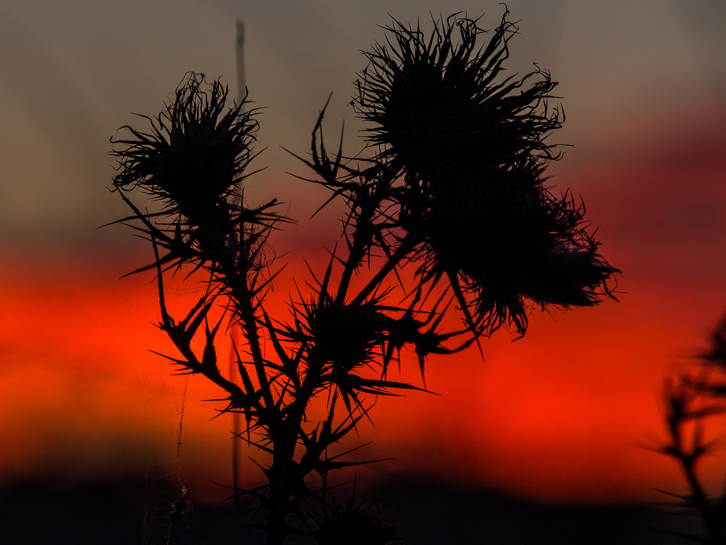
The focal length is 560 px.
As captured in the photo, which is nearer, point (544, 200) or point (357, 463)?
point (357, 463)

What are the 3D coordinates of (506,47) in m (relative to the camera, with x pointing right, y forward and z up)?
(1.35, 5.48, 2.14)

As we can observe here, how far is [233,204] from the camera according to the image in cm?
519

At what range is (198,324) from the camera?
472cm

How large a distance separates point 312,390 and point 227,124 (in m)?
2.59

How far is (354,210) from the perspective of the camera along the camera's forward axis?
527 cm

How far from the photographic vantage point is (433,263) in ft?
17.9

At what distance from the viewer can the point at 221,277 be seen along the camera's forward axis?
16.7ft

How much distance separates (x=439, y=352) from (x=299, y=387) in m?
1.38

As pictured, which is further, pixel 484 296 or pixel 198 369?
pixel 484 296

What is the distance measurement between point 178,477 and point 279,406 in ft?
4.41

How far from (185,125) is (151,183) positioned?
0.63 meters

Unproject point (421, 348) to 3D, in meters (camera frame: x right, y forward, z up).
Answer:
(0.55, 5.38, -0.72)

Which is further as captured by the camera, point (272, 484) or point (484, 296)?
point (484, 296)

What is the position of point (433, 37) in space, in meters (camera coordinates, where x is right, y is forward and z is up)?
(0.66, 5.40, 2.23)

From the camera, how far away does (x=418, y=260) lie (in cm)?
543

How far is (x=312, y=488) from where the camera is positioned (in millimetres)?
4930

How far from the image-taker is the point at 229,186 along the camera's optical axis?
5217 millimetres

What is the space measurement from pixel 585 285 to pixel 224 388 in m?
3.72

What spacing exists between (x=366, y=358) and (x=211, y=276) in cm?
161

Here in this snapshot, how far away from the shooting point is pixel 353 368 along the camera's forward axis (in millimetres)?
5007
